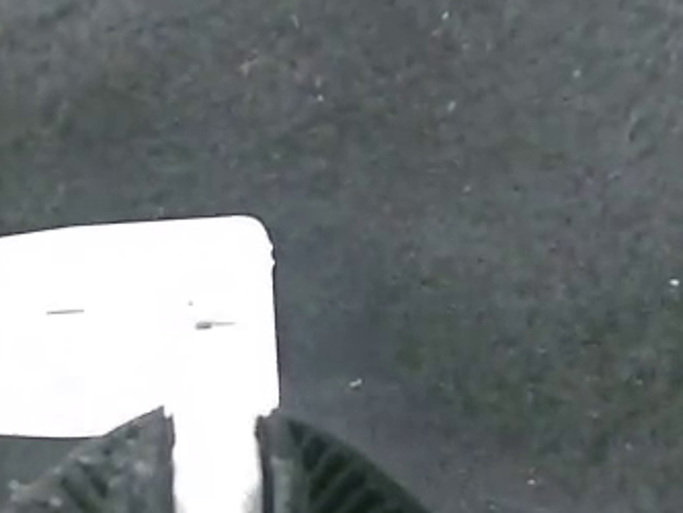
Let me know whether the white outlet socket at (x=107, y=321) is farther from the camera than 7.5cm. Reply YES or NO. YES
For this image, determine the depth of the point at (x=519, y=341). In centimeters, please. 15.3cm
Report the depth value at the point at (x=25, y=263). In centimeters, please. 13.4cm
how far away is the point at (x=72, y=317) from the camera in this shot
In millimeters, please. 135mm
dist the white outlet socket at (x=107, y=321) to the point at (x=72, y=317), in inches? 0.2in
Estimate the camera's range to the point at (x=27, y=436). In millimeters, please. 157mm
